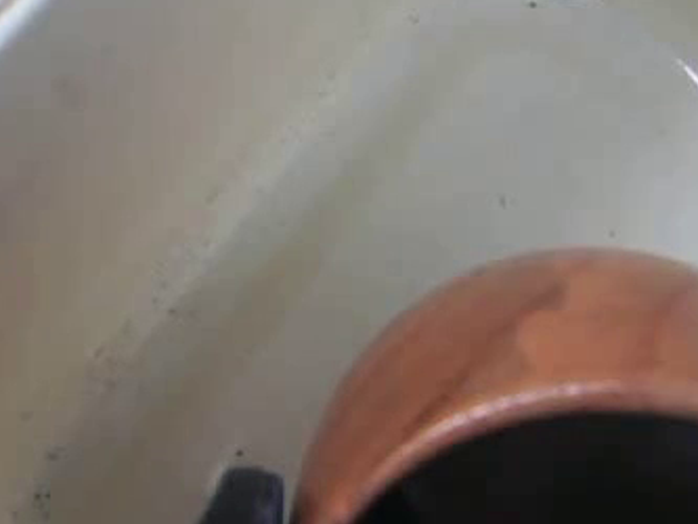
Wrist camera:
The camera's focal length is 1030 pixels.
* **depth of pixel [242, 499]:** 10.5 cm.
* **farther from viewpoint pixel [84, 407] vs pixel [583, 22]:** Pixel [583, 22].
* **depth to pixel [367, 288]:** 23.5 cm.
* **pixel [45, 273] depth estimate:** 22.0 cm.
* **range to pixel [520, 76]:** 25.1 cm.
